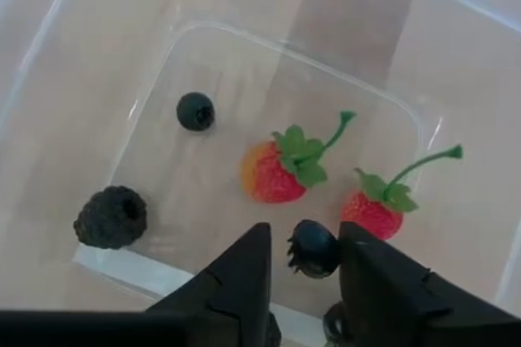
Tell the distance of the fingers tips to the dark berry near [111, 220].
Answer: ~8.0 centimetres.
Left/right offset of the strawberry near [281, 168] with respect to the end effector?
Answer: Left by 0.6 centimetres.
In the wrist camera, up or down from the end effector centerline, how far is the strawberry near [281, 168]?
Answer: Up by 0.5 centimetres.
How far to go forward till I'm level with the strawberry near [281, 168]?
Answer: ~4.9 centimetres.
